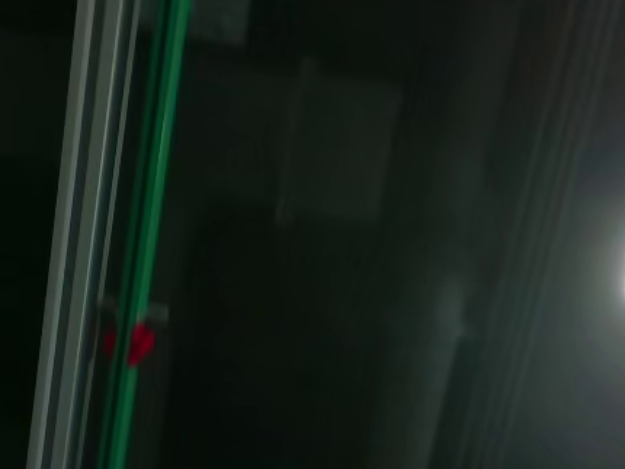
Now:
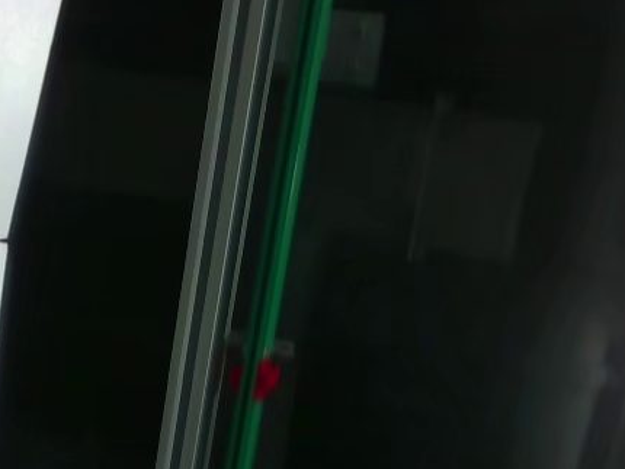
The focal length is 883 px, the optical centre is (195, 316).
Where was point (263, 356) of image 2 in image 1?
[137, 321]
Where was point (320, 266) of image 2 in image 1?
[192, 229]
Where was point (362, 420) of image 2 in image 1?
[237, 381]
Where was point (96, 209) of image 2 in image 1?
out of view
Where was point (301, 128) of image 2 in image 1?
[169, 89]
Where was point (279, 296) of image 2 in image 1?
[152, 261]
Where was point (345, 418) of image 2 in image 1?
[220, 380]
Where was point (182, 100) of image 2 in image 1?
[45, 59]
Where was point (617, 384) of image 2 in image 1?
[473, 339]
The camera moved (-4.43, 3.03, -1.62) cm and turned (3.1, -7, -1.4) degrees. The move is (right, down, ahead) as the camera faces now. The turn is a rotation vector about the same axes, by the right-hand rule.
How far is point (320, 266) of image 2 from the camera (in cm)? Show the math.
In image 1: (192, 229)
Lens distortion: small
With the camera's turn undone = (192, 229) rotated by (-3.1, 7, 1.4) degrees = (302, 278)
Disparity in x = 302 − 320 = -18 px
Pixels from centre = 302 − 195 = 107 px
Depth = (focal length × move right − pixels from centre × move ahead) / disparity = (883 × (-4.43) − 107 × (-1.62)) / (-18) = (-3911.69 − (-173.34)) / (-18) = -3738.35 / (-18) = 207.7 cm
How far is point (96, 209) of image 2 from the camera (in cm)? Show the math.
In image 1: out of view, so can't triangulate
Depth by eye ≈ 211.9 cm
